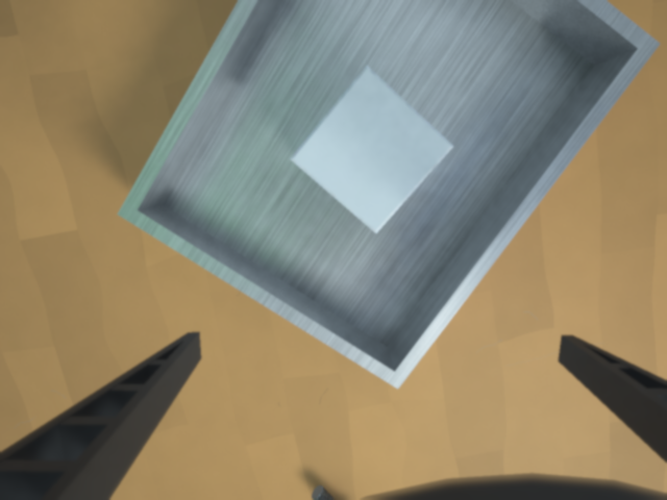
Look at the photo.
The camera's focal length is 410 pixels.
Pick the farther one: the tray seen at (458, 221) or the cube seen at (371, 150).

The tray.

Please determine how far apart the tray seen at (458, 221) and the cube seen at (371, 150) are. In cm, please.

7 centimeters.

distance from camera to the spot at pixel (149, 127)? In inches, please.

7 inches.

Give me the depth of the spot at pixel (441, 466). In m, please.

0.22 meters.

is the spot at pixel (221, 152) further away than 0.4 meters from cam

No.

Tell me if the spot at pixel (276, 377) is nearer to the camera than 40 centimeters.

Yes.

